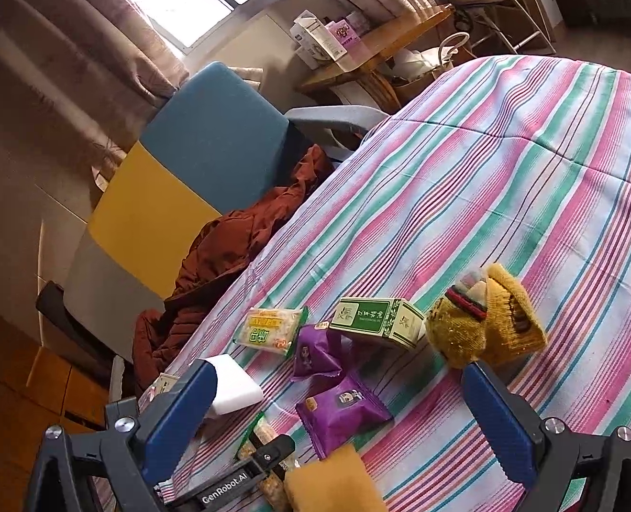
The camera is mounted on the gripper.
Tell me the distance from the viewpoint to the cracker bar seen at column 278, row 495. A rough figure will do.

I'd estimate 7 inches.

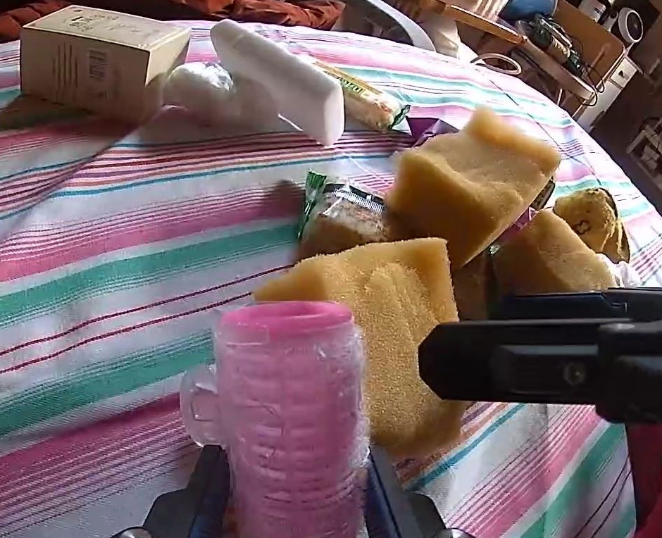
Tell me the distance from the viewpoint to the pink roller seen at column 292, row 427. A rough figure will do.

I'd estimate 3 inches.

